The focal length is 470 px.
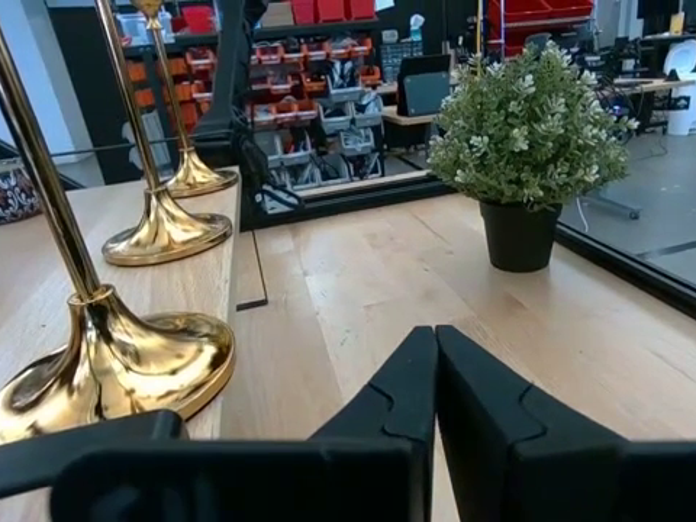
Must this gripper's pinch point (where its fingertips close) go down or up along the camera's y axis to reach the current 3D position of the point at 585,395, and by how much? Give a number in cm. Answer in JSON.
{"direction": "down", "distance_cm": 7.5}

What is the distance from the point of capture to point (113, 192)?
410 mm

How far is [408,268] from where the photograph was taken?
1.771 feet

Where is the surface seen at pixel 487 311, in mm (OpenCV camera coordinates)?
(133, 47, 433)

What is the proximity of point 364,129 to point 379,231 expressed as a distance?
1892 millimetres

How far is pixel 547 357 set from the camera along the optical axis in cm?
35.8

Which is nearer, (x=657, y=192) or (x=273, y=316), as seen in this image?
(x=273, y=316)

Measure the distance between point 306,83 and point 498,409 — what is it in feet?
8.04

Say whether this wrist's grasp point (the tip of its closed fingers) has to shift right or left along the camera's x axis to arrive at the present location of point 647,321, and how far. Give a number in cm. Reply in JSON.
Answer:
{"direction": "right", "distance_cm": 24.0}

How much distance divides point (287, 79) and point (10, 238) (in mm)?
2229

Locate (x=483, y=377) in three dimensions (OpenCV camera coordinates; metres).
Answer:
(0.022, 0.019, 0.074)

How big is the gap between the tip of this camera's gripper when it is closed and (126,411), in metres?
0.08

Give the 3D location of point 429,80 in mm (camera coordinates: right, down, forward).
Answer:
(416, -909, 2324)

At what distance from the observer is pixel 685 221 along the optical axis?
2698 millimetres

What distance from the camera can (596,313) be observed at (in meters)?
0.40

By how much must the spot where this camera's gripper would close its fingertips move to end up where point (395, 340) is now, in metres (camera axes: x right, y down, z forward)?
(0.023, 0.051, 0.304)

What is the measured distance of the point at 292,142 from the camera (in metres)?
2.50

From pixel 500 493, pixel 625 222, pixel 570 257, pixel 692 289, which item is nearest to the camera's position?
pixel 500 493

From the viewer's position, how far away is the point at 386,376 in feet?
0.25

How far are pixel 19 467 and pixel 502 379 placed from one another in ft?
0.37

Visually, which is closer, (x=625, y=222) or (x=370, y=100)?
(x=370, y=100)

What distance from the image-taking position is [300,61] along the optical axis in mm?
2281

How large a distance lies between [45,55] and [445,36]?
13.147 feet

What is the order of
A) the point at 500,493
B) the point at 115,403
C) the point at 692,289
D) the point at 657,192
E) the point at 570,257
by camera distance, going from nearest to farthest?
1. the point at 500,493
2. the point at 115,403
3. the point at 692,289
4. the point at 570,257
5. the point at 657,192

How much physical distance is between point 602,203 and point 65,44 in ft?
15.93

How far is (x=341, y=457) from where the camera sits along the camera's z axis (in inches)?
1.34

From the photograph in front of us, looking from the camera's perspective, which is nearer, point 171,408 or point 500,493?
point 500,493
